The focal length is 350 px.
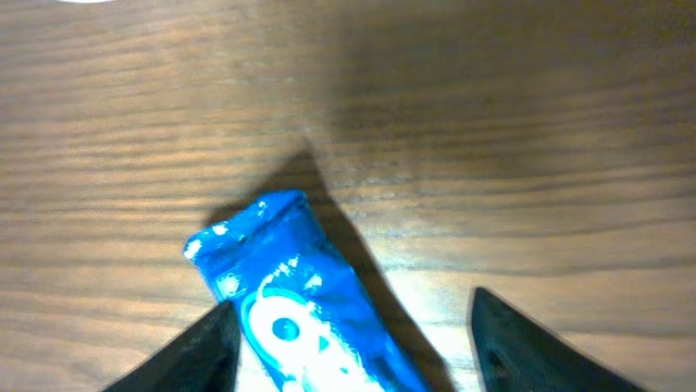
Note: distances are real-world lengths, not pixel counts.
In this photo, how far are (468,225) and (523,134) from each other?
0.043 meters

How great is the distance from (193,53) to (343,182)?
0.287ft

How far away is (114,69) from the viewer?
16.0 centimetres

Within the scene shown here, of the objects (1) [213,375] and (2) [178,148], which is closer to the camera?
(1) [213,375]

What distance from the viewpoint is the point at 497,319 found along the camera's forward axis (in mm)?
77

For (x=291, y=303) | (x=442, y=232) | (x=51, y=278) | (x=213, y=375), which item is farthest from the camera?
(x=51, y=278)

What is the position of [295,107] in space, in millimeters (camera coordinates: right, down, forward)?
(-21, -38, 152)

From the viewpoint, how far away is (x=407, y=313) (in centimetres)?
15.6

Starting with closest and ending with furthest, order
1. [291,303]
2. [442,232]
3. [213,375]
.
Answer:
[213,375] < [291,303] < [442,232]

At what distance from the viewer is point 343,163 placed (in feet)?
0.500

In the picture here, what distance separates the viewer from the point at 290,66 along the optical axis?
0.151m

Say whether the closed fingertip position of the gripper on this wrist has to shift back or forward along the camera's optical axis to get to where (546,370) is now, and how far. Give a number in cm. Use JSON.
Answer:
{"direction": "back", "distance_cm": 3.6}

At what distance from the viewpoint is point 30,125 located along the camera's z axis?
0.168 m

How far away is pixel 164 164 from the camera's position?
0.162 metres

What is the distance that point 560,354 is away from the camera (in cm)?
6.1

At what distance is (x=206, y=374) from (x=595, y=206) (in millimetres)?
151

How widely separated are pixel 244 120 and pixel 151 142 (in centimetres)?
4.6

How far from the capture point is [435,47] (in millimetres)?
143

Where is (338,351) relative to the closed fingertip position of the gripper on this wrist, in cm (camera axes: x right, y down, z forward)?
(-0.2, 2.3, 3.5)

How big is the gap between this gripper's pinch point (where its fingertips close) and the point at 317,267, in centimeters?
4.0

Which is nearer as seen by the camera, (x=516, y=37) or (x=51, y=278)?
(x=516, y=37)

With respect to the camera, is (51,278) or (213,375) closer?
(213,375)

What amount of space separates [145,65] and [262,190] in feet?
0.255

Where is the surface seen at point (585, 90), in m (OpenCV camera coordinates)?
(0.095, -0.041, 0.138)

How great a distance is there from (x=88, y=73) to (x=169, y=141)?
50 mm

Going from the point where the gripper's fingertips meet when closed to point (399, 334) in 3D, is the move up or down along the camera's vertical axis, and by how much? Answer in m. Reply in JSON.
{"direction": "down", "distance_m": 0.028}

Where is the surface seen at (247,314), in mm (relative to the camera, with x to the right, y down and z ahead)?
(-37, 45, 132)
